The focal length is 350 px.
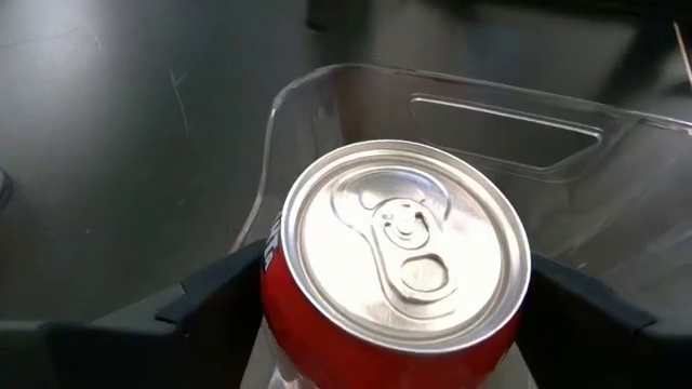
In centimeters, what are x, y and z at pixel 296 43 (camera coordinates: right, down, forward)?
(-4.9, -14.3, 32.4)

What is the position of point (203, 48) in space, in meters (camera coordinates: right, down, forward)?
(-0.135, -0.139, 0.323)

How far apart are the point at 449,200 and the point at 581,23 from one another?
14.21 inches

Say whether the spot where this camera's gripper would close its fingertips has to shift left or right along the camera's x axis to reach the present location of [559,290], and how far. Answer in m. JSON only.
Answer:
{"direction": "right", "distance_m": 0.036}

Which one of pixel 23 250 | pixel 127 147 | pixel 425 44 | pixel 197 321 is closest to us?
pixel 197 321

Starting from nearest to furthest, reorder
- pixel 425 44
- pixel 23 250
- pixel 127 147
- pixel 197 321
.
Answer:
pixel 197 321 → pixel 23 250 → pixel 127 147 → pixel 425 44

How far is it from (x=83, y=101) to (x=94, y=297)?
17.8cm

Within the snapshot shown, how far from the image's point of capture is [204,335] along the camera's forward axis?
0.222 feet

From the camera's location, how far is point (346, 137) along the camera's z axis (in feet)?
0.858

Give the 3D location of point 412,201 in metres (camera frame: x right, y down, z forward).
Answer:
(0.016, 0.001, 0.088)

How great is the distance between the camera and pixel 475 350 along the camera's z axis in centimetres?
7.1

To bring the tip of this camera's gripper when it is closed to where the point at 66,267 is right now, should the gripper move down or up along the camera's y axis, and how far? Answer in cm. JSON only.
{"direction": "down", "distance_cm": 2.3}

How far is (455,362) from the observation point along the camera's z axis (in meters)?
0.069

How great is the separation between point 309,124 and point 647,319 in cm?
23.8

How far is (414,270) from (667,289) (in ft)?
0.694

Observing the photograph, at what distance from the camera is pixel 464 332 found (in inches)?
2.77

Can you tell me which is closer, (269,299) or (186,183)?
(269,299)

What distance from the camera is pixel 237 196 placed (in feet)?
0.774

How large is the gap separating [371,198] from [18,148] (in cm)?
30.8

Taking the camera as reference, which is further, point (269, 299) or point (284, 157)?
point (284, 157)

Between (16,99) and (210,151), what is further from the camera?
(16,99)

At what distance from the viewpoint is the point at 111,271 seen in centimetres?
20.8

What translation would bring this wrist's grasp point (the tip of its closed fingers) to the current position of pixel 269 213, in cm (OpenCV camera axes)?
(-6.2, -0.9, 11.8)

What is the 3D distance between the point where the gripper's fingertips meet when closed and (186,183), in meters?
0.183

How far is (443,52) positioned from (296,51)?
133mm

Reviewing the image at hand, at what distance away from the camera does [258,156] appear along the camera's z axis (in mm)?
254

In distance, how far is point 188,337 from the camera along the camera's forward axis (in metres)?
0.062
